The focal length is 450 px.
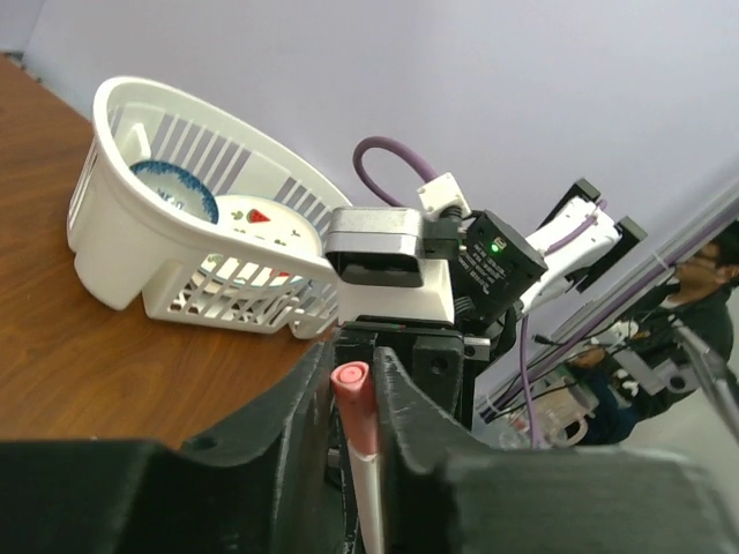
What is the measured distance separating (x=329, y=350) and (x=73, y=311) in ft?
1.39

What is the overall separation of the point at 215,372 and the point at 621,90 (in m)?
0.68

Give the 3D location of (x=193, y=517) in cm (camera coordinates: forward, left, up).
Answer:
(3.9, 1.6, -2.1)

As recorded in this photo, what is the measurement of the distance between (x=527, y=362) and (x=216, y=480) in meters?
0.86

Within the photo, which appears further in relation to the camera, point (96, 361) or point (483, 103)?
point (483, 103)

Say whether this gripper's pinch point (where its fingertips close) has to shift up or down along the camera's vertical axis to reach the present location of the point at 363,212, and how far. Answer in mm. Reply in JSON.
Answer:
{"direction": "up", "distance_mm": 54}

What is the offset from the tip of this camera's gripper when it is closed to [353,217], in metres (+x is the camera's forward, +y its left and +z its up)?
(0.048, 0.002, 0.052)

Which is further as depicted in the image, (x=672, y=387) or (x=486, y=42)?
(x=672, y=387)

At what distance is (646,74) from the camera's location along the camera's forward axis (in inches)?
25.00

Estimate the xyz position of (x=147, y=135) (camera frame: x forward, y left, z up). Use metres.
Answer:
(0.608, 0.313, 0.198)

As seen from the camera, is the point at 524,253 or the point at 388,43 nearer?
the point at 524,253

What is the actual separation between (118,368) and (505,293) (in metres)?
0.37

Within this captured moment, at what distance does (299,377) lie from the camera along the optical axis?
0.11 meters

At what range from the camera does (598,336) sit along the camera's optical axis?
0.80 meters

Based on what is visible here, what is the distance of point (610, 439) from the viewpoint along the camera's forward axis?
131.0 cm

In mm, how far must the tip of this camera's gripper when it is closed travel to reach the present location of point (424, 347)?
62

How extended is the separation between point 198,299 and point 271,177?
301mm

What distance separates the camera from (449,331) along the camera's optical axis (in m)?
0.21

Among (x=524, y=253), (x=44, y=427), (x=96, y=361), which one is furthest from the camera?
(x=96, y=361)

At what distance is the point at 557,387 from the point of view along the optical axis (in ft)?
2.95

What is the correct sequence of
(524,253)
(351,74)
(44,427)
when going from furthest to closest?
(351,74) > (44,427) > (524,253)

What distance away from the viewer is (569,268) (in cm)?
44.1

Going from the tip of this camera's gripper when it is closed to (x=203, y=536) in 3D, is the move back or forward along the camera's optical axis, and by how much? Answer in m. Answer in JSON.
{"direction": "back", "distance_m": 0.107}

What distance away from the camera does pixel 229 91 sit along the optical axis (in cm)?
74.0

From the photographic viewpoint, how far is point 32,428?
345 mm

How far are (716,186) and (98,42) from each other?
101.4 cm

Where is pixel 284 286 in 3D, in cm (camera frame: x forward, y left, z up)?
(58.2, 11.9, -0.8)
